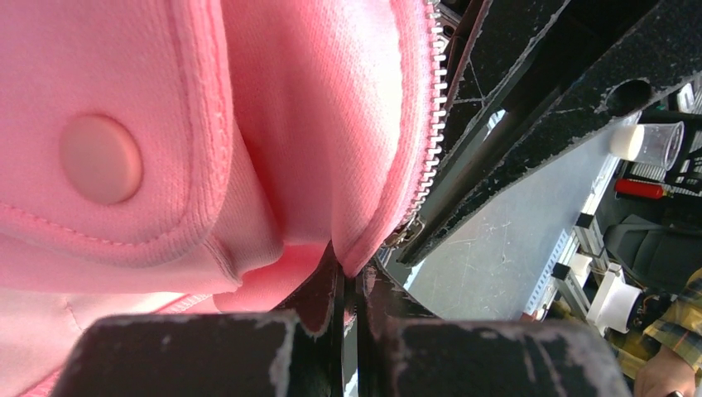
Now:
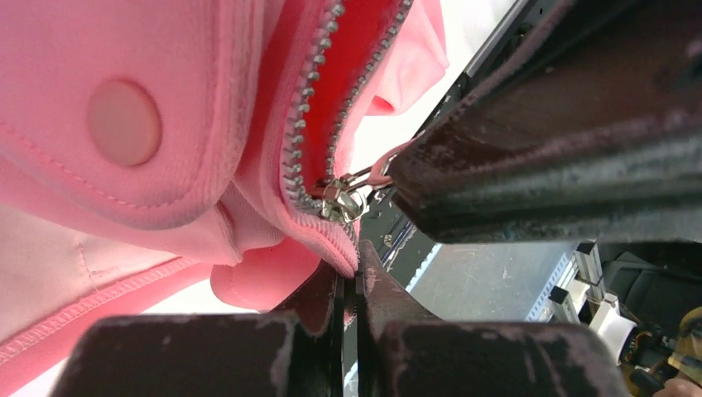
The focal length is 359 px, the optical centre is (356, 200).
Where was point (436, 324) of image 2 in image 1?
on the gripper
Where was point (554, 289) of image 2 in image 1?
[556, 265]
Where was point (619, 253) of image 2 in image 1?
[624, 216]
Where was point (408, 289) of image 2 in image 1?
[406, 287]
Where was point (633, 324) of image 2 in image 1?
[639, 291]
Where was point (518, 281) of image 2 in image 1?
[518, 263]
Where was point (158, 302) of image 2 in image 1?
hidden
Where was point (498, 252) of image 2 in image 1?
[495, 238]
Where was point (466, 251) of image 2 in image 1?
[461, 242]
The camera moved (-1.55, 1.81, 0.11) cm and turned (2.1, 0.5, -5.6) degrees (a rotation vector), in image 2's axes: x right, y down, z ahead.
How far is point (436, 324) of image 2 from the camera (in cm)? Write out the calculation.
In image 1: it moves with the camera, so can't triangulate
Depth ≈ 3.3 cm
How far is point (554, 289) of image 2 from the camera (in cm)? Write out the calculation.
In image 1: (556, 265)
Lens distortion: small
Corrected for the turn = (556, 265) rotated by (-2.1, -0.5, 5.6) degrees = (546, 298)
Shift in y = 298 - 289 = 9 px, too small to triangulate
Depth ≈ 66.8 cm
